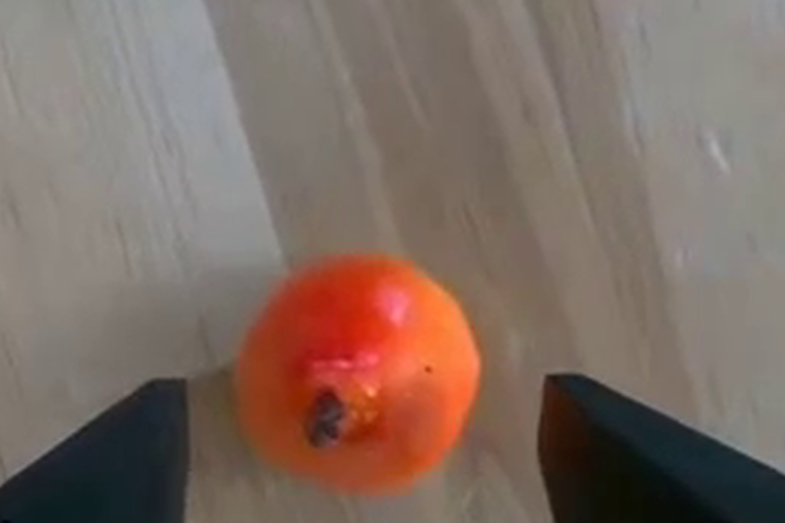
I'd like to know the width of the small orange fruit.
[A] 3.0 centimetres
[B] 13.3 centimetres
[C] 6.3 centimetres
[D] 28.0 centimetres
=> [A]
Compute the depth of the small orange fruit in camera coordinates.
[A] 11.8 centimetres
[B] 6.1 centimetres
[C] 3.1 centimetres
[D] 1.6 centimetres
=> [A]
